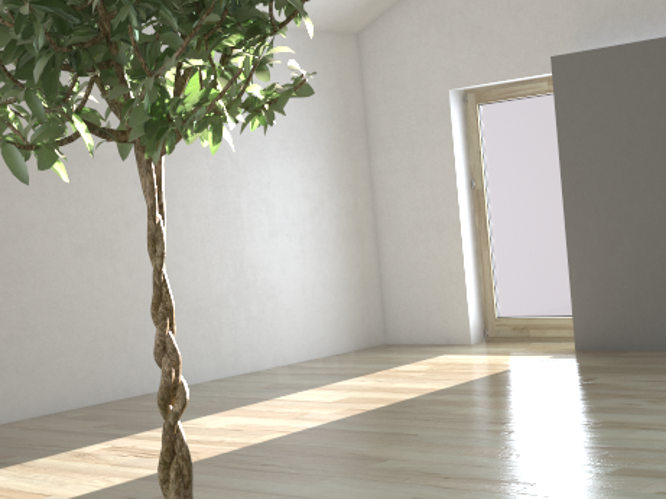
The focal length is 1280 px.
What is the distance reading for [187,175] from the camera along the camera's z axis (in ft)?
32.9

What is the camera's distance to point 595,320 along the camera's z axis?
9509mm

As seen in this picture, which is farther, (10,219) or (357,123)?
(357,123)

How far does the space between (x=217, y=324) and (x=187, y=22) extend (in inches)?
319

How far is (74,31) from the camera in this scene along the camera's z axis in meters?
2.04

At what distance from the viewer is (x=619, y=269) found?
932cm

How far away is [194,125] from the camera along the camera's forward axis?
6.80ft

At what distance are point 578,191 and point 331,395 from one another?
251cm

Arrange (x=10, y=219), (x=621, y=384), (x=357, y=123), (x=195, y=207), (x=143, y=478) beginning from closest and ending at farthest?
(x=143, y=478) → (x=621, y=384) → (x=10, y=219) → (x=195, y=207) → (x=357, y=123)

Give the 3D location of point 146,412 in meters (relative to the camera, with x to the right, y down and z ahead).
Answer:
(-1.22, 1.08, 8.67)

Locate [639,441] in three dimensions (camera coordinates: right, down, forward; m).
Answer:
(1.45, 0.91, 5.94)

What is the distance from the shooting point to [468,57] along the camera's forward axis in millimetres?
10564

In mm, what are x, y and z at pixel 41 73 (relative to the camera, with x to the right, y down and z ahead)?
(-441, -268, 2023)

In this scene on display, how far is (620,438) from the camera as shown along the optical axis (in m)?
6.06

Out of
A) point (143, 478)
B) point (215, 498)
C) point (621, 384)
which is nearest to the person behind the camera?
point (215, 498)

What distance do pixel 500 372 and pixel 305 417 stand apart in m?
1.72

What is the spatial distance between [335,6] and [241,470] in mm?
5424

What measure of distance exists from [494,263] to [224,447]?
4384 mm

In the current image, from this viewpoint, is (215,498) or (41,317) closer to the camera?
(215,498)

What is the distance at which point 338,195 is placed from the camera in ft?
36.6

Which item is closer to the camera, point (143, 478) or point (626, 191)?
point (143, 478)

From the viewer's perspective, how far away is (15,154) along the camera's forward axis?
2178mm

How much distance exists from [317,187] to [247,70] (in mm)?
8726
